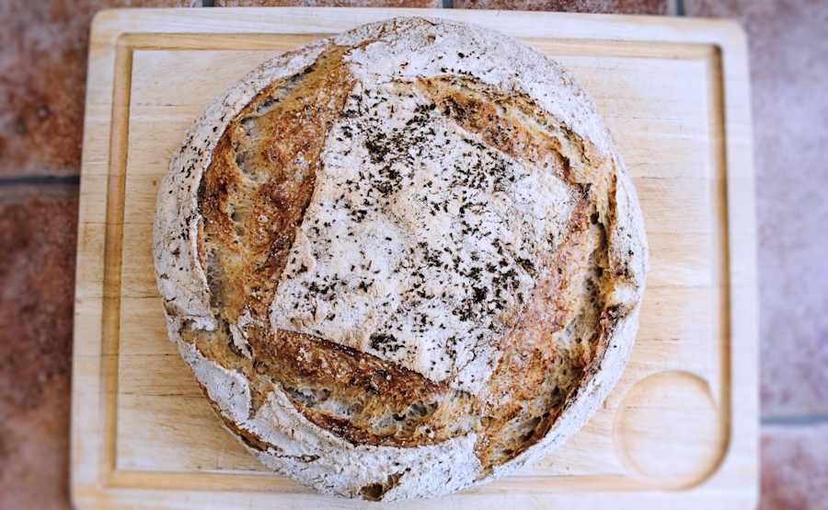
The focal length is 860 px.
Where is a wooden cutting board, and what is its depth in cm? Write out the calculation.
Location: (684, 298)
Endpoints: (81, 266), (753, 266)
Apparent span = 753 - 81 = 672 px
Actual span ≈ 37.3 cm
Distance from the camera = focal length · actual span / apparent span = 860 · 37.3 / 672 = 47.7 cm
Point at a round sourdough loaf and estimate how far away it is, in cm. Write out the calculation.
Location: (400, 260)
Endpoints: (161, 290), (643, 231)
Apparent span = √((643 - 161)² + (290 - 231)²) = 486 px
Actual span ≈ 22.8 cm
Distance from the camera = focal length · actual span / apparent span = 860 · 22.8 / 486 = 40.3 cm
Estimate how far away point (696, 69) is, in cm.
48.6
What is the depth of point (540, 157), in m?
0.409
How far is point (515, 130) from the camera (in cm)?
40.8
